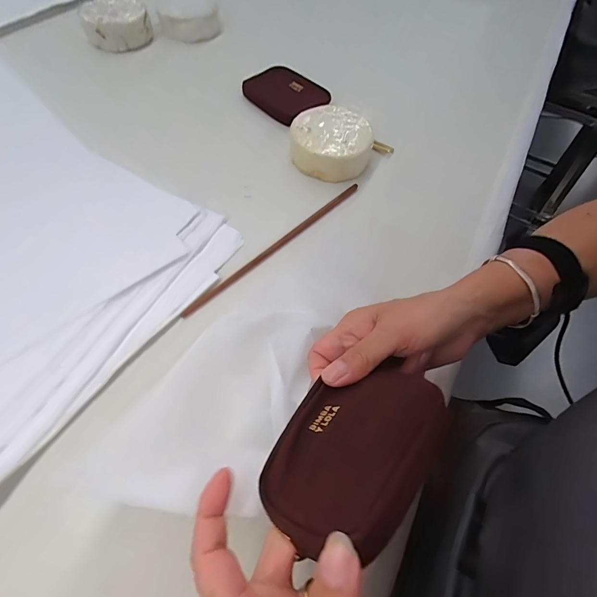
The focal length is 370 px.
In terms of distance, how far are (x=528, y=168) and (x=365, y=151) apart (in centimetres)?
166.4

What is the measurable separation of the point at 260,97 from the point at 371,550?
517mm

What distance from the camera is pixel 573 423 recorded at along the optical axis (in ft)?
0.74

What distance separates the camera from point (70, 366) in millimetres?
298

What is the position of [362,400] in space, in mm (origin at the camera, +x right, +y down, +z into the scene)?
(39, 63, 228)

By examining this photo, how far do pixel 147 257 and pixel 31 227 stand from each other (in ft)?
0.42

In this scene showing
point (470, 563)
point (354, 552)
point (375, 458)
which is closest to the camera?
point (354, 552)

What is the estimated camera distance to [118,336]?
1.036 feet

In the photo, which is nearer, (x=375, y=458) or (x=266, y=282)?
(x=375, y=458)

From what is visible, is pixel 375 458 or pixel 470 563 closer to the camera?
pixel 375 458

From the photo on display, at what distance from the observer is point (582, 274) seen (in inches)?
11.36

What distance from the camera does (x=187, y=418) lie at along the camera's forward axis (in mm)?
260

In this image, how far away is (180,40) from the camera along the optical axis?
591 millimetres

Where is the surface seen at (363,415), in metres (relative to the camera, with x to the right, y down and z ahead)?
(0.038, 0.069, 0.219)

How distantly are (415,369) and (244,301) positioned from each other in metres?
0.15

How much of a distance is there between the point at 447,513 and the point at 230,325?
0.778 ft

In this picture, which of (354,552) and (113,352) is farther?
(113,352)

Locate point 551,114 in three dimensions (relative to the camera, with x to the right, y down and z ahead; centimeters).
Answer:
(87.6, -64.0, 129.3)

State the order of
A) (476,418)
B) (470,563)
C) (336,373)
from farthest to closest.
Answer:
(476,418) > (470,563) > (336,373)

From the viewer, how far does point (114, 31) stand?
0.54m

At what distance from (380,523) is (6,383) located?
11.34 inches

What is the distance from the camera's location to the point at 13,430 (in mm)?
267

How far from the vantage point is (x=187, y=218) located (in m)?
0.39
